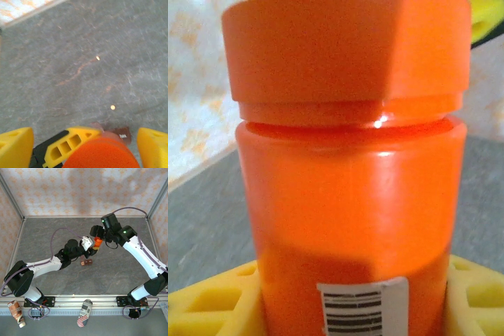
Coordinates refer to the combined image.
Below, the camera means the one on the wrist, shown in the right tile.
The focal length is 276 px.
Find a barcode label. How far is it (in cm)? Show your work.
Position in the image: (360, 308)
Endpoints: (322, 306), (408, 306)
Span in the image = 408 - 322 = 86 px
Actual span ≈ 1.7 cm
Distance = focal length × actual span / span in the image = 276 × 1.7 / 86 = 5.5 cm
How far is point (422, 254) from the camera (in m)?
0.054
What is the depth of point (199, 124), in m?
0.536
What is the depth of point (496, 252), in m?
0.338
